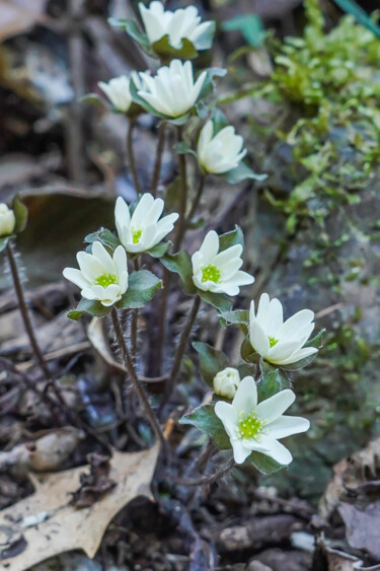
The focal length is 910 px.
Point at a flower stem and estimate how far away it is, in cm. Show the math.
Pixel: (135, 377)
Edge pixels: (112, 307), (163, 446)
Size in pixels = √((163 - 112)² + (446 - 307)²) = 148 px
True size ≈ 2.9 cm
Depth = focal length × true size / size in pixels = 910 × 2.9 / 148 = 17.8 cm
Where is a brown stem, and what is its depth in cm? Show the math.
Pixel: (26, 312)
Edge pixels: (8, 242), (48, 381)
Size in pixels = √((48 - 8)² + (381 - 242)²) = 145 px
True size ≈ 3.3 cm
Depth = focal length × true size / size in pixels = 910 × 3.3 / 145 = 20.7 cm
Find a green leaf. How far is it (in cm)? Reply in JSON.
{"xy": [209, 425], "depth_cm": 16.4}
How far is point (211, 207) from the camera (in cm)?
26.4
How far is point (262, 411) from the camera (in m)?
0.165
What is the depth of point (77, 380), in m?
0.231
